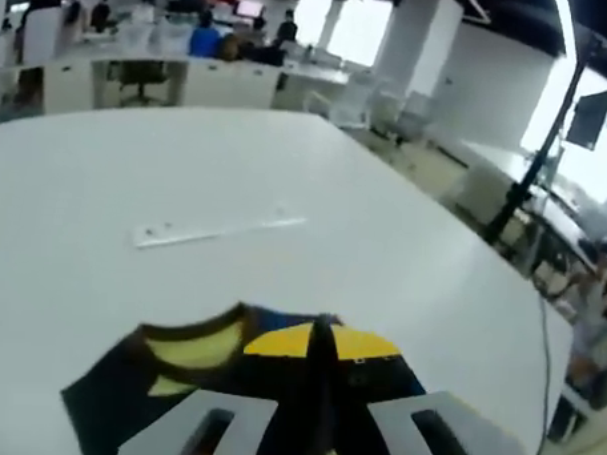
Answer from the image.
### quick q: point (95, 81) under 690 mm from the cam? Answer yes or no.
No.

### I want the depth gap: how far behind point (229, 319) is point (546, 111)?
Approx. 2560 mm.

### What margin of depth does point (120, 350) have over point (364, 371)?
Approx. 143 mm.

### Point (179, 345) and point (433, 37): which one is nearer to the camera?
Point (179, 345).

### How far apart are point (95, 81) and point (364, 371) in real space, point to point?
Approx. 2533 mm.

